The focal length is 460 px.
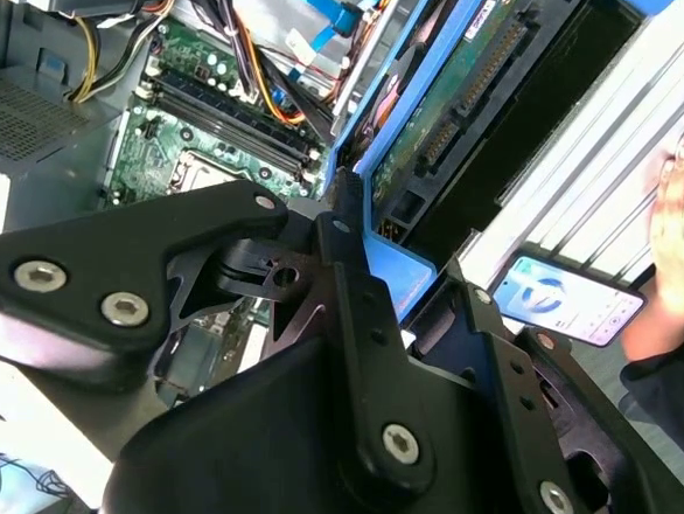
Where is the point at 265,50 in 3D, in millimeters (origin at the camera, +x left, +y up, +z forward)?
(55, 148, 329)

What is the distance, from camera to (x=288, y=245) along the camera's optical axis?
0.114m

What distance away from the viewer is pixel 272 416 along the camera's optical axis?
69mm

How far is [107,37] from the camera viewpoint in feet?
1.230

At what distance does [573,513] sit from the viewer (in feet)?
0.228

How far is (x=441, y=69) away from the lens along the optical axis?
0.134 m

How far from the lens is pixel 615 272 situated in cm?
47.7

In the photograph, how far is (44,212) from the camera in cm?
34.8

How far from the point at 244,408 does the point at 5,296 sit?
36mm

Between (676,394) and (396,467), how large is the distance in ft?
2.159

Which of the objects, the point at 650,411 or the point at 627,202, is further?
the point at 650,411

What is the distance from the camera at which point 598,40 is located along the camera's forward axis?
10.7 centimetres

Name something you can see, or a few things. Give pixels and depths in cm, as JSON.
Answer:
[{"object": "disk", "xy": [470, 102], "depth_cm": 12.0}]

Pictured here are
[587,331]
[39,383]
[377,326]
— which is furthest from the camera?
[587,331]

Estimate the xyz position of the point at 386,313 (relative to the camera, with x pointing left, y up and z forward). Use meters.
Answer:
(-0.009, -0.011, 0.091)

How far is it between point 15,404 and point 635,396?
2.436 feet

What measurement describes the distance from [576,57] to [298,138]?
302mm

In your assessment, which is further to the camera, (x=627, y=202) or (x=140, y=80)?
(x=627, y=202)
